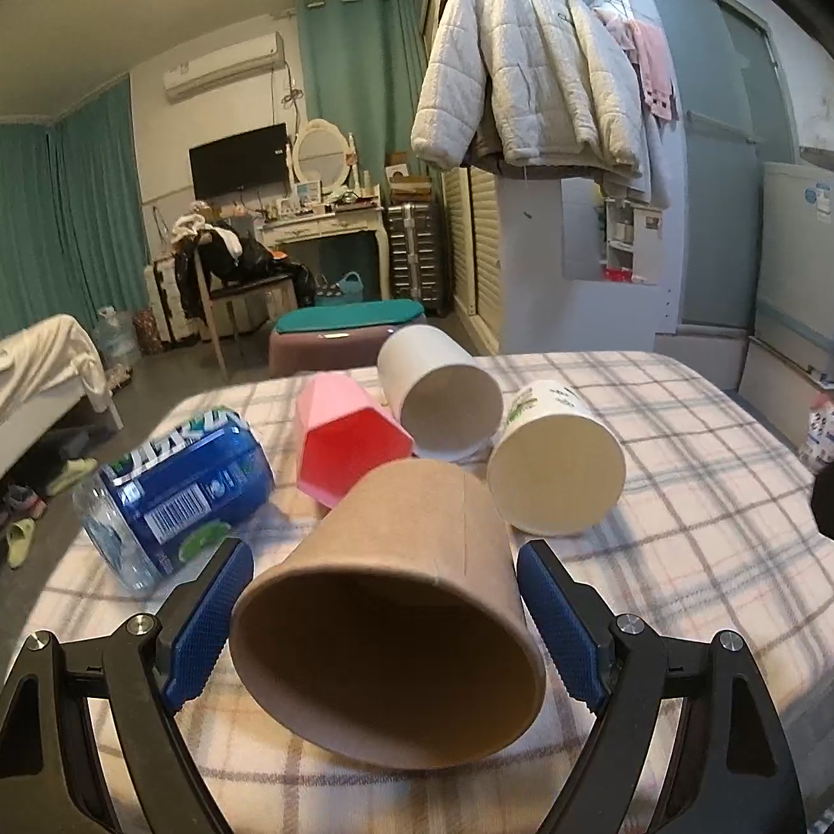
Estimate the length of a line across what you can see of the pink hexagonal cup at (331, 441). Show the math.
Physical size ≈ 5.8 cm
Edges: (297, 473), (376, 402)
Size in the image = √((376 - 297)² + (473 - 402)²) = 106 px
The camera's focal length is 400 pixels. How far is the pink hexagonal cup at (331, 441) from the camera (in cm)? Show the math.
Depth = focal length × physical size / size in the image = 400 × 5.8 / 106 = 21.9 cm
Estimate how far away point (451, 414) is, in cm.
24.9
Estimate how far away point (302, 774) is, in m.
0.11
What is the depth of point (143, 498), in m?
0.17
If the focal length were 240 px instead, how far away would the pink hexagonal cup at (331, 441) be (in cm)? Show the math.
Depth = focal length × physical size / size in the image = 240 × 5.8 / 106 = 13.1 cm
